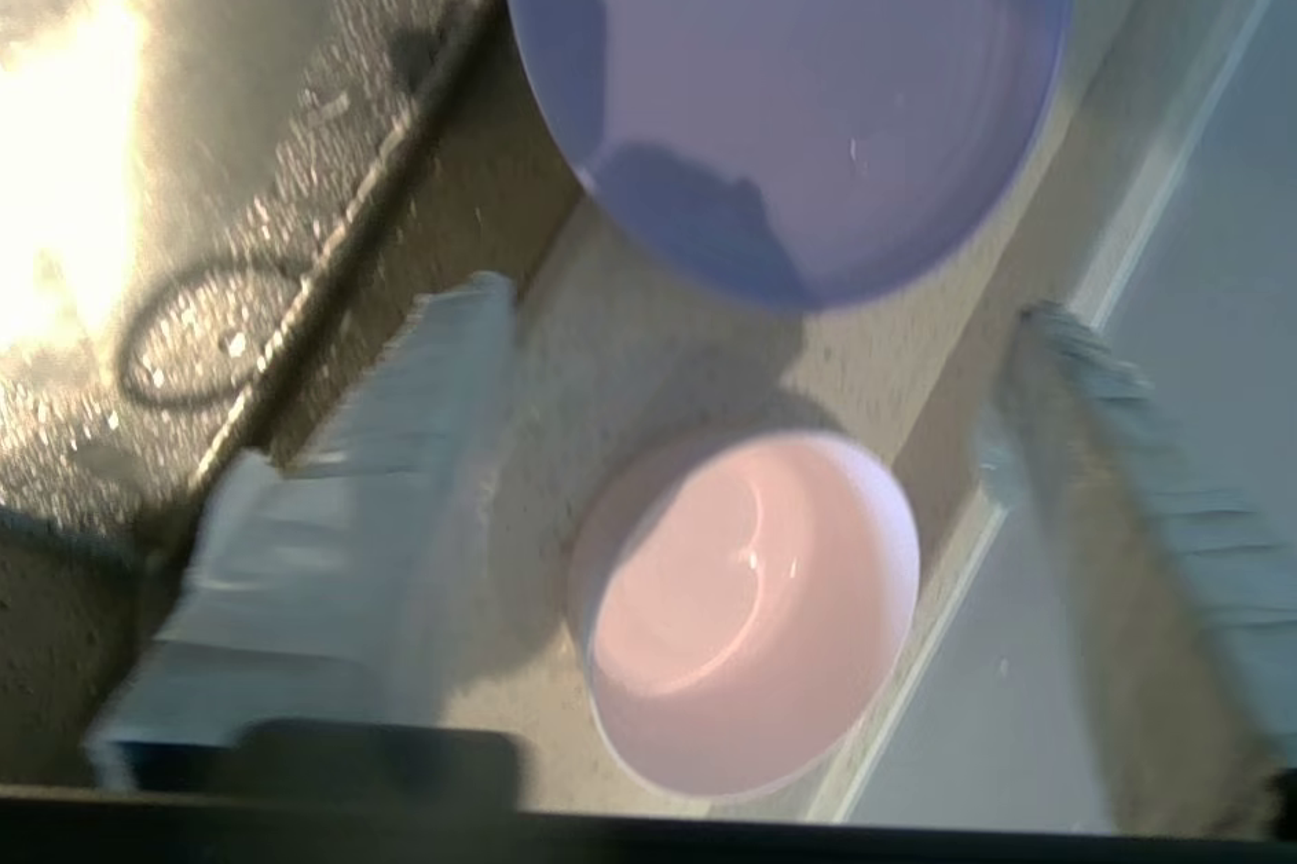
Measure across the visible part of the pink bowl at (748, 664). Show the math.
Physical size ≈ 11.6 cm
Opposite edges: (735, 443), (756, 792)
Size in pixels = √((756 − 735)² + (792 − 443)²) = 350 px
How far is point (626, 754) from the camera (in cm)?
28.0
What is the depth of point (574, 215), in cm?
27.7
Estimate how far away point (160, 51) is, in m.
0.396
